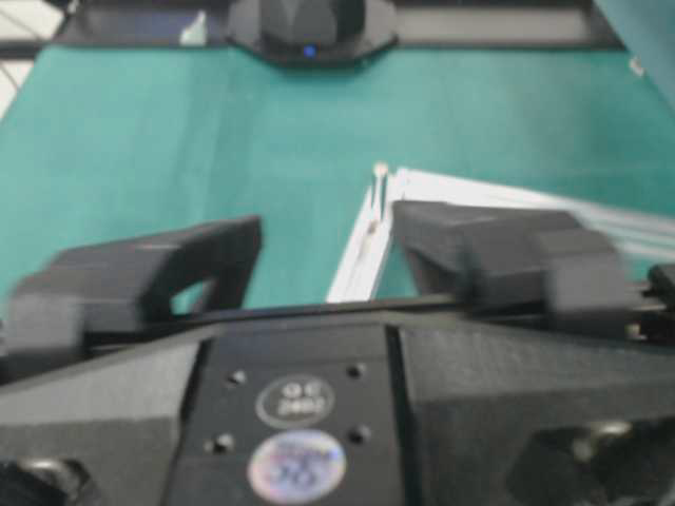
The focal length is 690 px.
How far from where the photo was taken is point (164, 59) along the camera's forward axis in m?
0.643

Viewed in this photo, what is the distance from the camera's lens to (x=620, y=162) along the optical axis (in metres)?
0.574

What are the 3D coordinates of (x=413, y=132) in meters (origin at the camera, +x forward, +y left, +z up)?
(0.588, -0.069, 0.111)

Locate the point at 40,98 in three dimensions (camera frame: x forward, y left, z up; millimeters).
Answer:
(592, 253, 142)

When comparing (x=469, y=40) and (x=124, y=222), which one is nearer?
(x=124, y=222)

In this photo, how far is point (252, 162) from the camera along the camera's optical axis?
55.0 cm

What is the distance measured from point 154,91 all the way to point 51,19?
0.180m

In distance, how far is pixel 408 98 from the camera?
0.622 m

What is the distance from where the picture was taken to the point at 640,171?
56.7 cm

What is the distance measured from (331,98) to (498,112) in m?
0.150

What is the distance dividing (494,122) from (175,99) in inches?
11.05

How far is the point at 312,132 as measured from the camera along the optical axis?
581 mm

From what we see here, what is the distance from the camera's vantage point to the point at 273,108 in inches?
23.67

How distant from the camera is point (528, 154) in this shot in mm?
575

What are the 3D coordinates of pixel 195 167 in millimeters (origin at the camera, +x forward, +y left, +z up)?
(543, 109, 75)

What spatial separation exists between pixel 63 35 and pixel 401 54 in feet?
1.082

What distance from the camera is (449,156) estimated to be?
567 mm

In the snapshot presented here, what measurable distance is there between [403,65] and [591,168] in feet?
0.670

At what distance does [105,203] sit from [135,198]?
22mm
